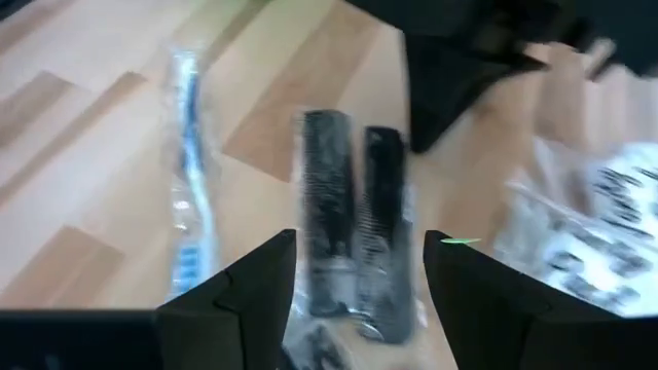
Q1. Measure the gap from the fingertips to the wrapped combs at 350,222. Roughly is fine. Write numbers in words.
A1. three inches

